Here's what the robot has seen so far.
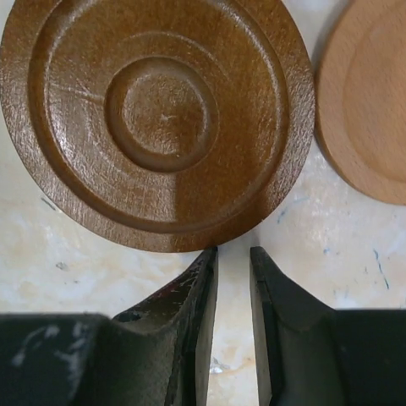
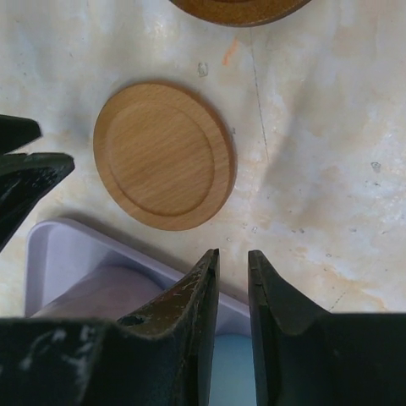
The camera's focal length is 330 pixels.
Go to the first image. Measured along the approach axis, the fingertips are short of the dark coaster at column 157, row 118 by 1 inch.
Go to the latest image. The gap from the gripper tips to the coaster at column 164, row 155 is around 3 inches.
